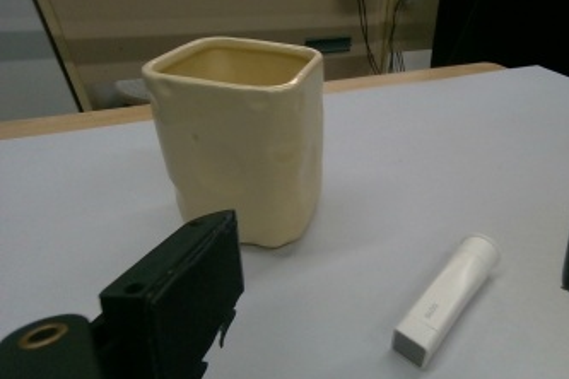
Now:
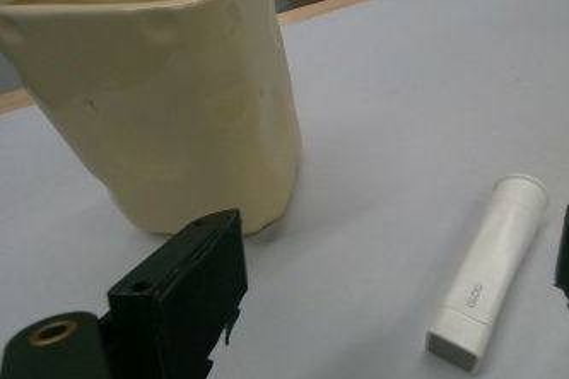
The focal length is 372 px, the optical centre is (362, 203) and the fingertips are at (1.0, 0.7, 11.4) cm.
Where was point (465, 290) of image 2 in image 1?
[425, 306]
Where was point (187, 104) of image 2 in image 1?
[258, 148]
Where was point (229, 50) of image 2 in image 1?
[294, 119]
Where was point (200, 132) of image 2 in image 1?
[261, 166]
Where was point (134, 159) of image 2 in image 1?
[208, 176]
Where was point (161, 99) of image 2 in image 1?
[242, 142]
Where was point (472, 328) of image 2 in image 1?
[426, 332]
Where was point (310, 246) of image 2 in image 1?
[315, 264]
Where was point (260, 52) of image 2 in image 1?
[310, 122]
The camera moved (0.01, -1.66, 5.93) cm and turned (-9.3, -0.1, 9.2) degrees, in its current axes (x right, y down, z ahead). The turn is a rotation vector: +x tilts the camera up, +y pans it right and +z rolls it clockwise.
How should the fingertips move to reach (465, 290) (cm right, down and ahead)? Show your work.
In image 1: (425, 306)
Lens distortion: small
Corrected for the turn = (425, 306) rotated by (9.3, 0.1, -9.2) degrees = (434, 233)
Shift in y = 233 - 290 = -57 px
Pixels from centre = 233 - 203 = 30 px
Depth = (focal length * move down - pixels from centre * move ahead) / shift = (372 * (-1.66) - 30 * 5.93) / (-57) = (-617.52 - 177.9) / (-57) = -795.42 / (-57) = 14.0 cm
Right of the camera = (x - centre x) * depth / focal length = (465 - 362) * 14.0 / 372 = 3.9 cm
Down from the camera = (y - centre y) * depth / focal length = (290 - 203) * 14.0 / 372 = 3.3 cm
From the fingertips = (right, down, depth) - fingertips = (3.9, 3.3, 14.0) - (1.0, 0.7, 11.4) = (2.9, 2.6, 2.6) cm
Is that point where the fingertips would close? no
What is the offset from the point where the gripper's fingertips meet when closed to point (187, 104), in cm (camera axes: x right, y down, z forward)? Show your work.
In image 1: (258, 148)
Lens distortion: small
Corrected for the turn = (258, 148) rotated by (9.3, 0.1, -9.2) degrees = (242, 103)
Shift in x = 242 - 187 = 55 px
Pixels from centre = 242 - 362 = -120 px
Depth = (focal length * move right - pixels from centre * move ahead) / shift = (372 * 0.01 - (-120) * 5.93) / 55 = (3.72 - (-711.6)) / 55 = 715.32 / 55 = 13.0 cm
Right of the camera = (x - centre x) * depth / focal length = (187 - 362) * 13.0 / 372 = -6.1 cm
Down from the camera = (y - centre y) * depth / focal length = (104 - 203) * 13.0 / 372 = -3.5 cm
From the fingertips = (right, down, depth) - fingertips = (-6.1, -3.5, 13.0) - (1.0, 0.7, 11.4) = (-7.1, -4.2, 1.6) cm
Is that point where the fingertips would close? no
